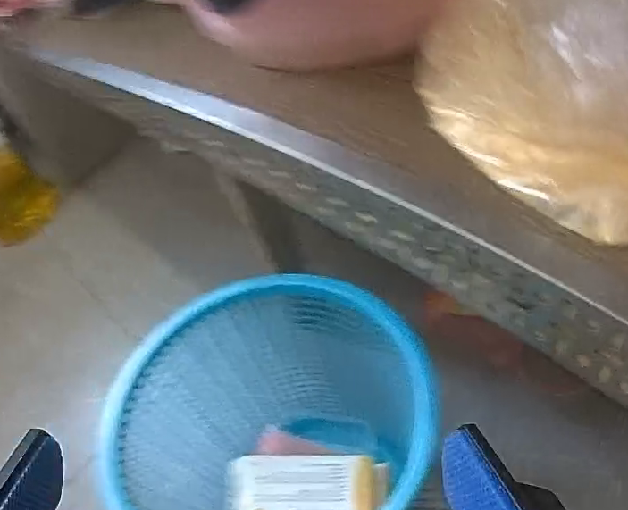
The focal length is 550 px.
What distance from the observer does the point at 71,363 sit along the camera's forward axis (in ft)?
2.44

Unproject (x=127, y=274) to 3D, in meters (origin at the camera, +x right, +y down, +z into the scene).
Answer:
(-0.294, 0.029, 0.837)

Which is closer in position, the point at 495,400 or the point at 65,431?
the point at 495,400

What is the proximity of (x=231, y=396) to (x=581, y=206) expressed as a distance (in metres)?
0.34

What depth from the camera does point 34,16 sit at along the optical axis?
2.485ft

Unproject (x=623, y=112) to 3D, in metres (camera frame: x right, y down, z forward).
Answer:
(0.121, -0.057, 0.187)

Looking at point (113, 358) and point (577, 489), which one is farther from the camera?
point (113, 358)

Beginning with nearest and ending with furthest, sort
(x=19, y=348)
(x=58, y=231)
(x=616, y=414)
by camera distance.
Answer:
1. (x=616, y=414)
2. (x=19, y=348)
3. (x=58, y=231)

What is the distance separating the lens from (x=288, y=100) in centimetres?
37.7

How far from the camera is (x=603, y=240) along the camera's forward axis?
0.720ft

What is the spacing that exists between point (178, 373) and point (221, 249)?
0.40 meters

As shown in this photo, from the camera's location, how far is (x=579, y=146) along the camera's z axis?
0.684 feet

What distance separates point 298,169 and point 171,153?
744 mm

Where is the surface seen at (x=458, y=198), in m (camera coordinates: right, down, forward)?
(0.078, -0.030, 0.288)

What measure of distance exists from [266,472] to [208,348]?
122 millimetres

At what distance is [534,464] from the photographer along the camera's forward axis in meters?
0.50

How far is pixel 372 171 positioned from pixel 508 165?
89 mm

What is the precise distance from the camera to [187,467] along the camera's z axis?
1.386 ft

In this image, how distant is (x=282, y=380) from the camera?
0.49m

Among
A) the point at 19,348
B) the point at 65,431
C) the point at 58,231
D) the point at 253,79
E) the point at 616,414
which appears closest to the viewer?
the point at 253,79

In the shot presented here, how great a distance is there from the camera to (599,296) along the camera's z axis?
22.6cm

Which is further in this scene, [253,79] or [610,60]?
[253,79]

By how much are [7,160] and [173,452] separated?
0.71 meters
